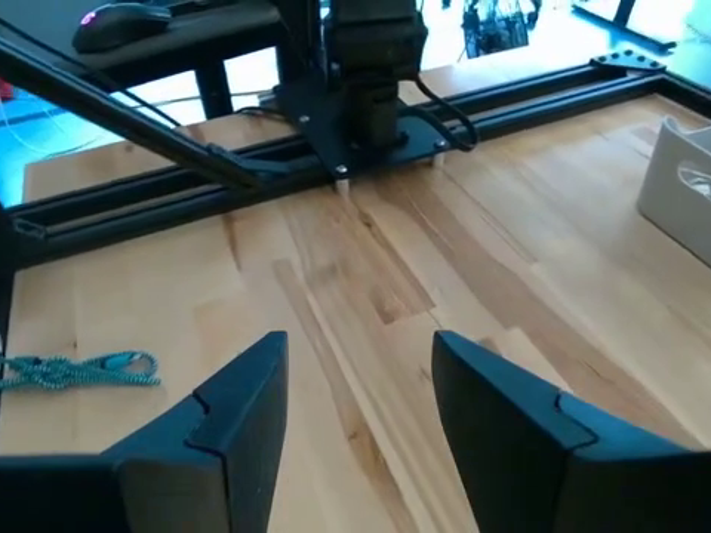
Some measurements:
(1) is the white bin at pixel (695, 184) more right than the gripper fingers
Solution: yes
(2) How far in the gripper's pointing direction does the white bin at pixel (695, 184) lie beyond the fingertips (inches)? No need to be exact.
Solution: 11
